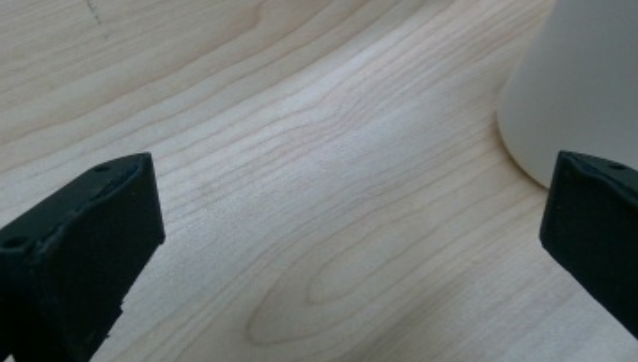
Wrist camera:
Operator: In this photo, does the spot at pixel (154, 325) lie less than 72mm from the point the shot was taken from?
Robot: No
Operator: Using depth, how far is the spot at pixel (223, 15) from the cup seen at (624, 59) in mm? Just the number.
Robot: 160
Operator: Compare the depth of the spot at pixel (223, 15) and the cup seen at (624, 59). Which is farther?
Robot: spot at pixel (223, 15)
